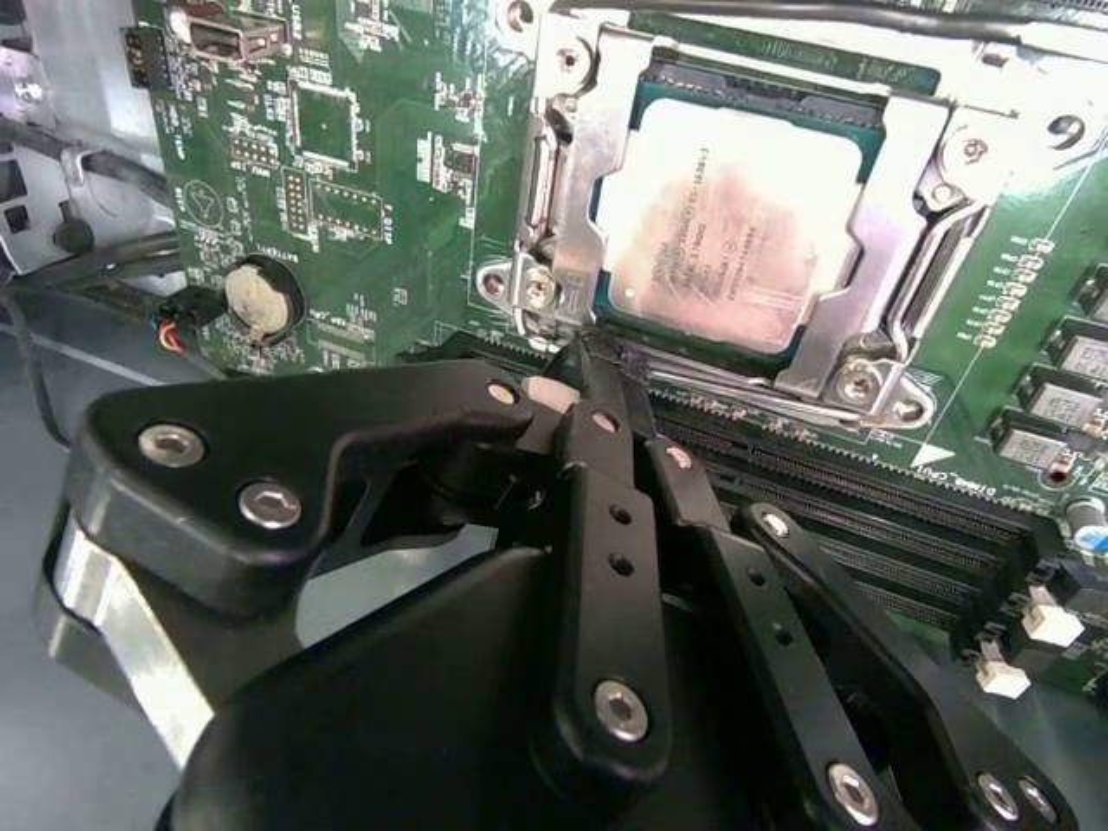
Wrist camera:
Q: depth from camera for the chip at pixel 724,208
A: 126 mm
Q: width of the chip at pixel 724,208?
A: 49 mm
